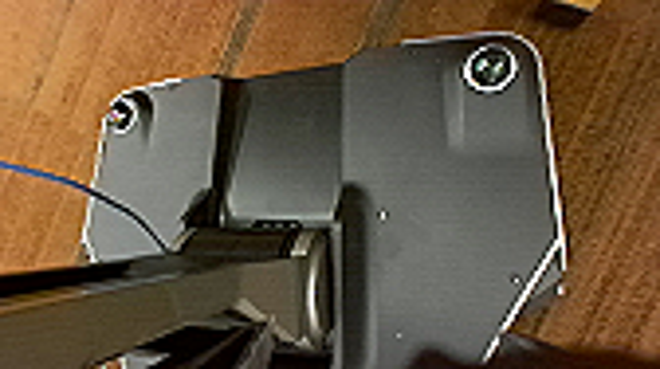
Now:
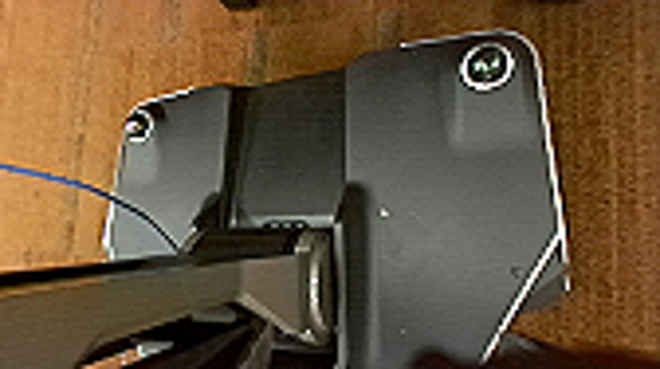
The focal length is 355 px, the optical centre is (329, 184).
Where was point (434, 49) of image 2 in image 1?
on the gripper
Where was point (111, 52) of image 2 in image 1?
out of view
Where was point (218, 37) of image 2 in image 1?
out of view
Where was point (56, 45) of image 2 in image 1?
out of view
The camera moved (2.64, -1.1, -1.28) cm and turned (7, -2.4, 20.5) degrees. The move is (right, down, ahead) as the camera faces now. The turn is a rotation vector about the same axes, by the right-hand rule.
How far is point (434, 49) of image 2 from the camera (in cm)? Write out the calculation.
Same point in image 1: it moves with the camera, so can't triangulate
Estimated depth ≈ 43.6 cm
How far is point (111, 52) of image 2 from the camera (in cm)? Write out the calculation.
Same point in image 1: out of view, so can't triangulate
Estimated depth ≈ 105.3 cm
